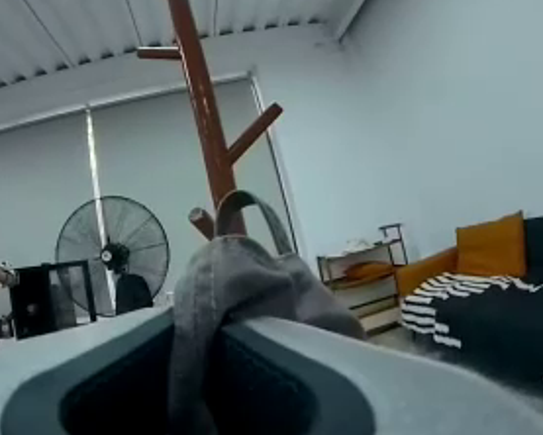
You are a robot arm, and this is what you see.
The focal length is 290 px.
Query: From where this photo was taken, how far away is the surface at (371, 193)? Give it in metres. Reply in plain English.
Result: The camera is separated from the surface at (371, 193) by 2.73 m.
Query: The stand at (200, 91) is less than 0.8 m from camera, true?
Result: Yes.
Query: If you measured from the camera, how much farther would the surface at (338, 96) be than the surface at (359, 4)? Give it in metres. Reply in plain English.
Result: The surface at (338, 96) is farther from the camera than the surface at (359, 4) by 0.51 m.
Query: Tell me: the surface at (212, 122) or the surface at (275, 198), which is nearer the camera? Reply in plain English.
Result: Of the surface at (212, 122) and the surface at (275, 198), the shallower in depth is the surface at (212, 122).
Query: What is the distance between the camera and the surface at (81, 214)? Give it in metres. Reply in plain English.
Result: From the viewpoint of this photo, the surface at (81, 214) is 1.74 m away.
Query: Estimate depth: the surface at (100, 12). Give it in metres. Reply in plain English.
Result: In camera coordinates, the surface at (100, 12) has a depth of 1.69 m.
